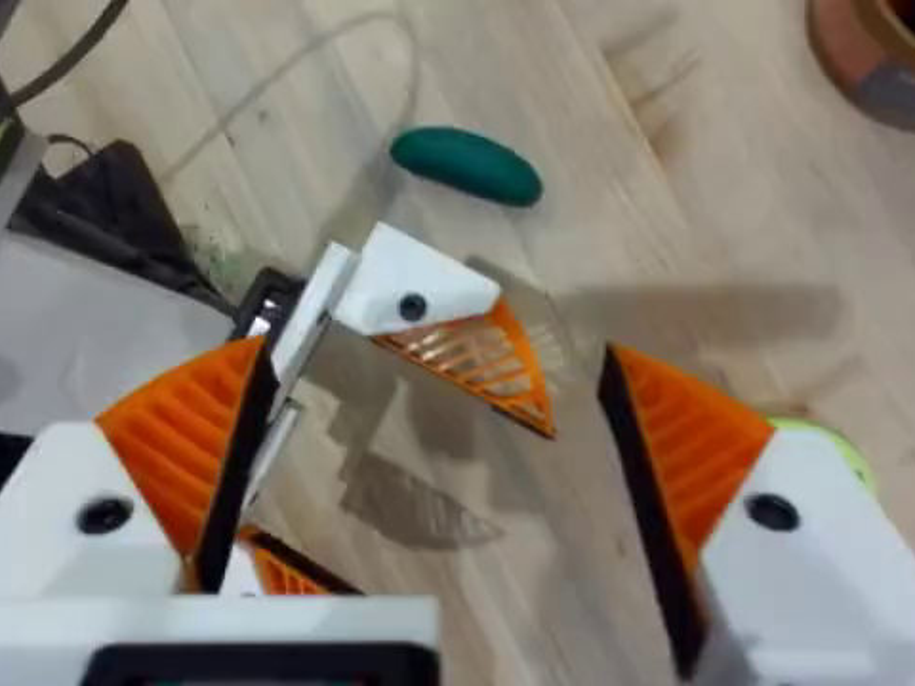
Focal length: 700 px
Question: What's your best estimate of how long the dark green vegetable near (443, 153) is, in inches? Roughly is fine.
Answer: 3 inches

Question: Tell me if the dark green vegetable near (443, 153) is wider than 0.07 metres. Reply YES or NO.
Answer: NO

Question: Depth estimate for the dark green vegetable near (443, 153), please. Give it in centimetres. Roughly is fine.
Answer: 39 centimetres

